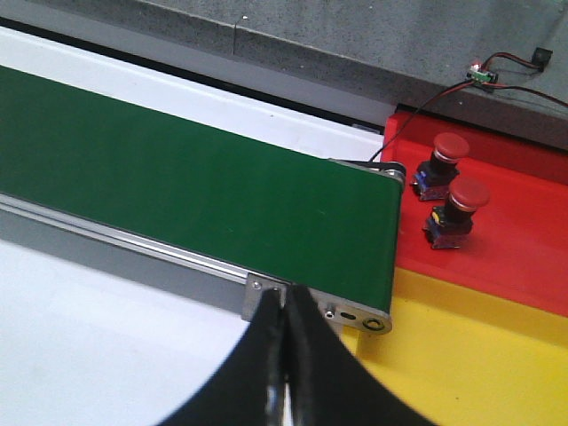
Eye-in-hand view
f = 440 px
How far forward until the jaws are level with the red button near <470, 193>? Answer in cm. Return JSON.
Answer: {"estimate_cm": 29}
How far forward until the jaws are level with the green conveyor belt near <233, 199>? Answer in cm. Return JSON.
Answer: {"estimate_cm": 26}
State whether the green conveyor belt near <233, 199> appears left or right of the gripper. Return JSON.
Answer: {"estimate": "left"}
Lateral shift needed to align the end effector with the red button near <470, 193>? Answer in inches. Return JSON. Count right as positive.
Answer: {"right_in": 7}
